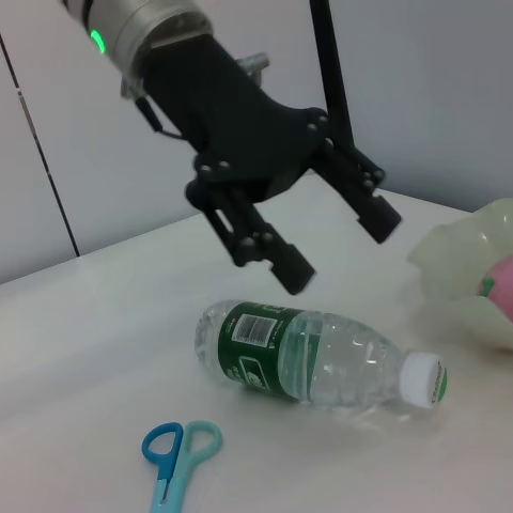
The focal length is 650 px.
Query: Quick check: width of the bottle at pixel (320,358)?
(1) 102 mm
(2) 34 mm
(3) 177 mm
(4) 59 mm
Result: (4)
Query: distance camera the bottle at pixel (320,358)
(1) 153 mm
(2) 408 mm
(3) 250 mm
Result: (2)
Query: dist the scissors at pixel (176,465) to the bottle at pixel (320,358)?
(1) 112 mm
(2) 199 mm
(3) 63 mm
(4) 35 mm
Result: (1)
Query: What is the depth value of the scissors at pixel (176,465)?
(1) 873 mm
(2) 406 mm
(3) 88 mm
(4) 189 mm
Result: (2)
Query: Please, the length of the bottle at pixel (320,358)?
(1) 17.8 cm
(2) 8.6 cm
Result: (1)
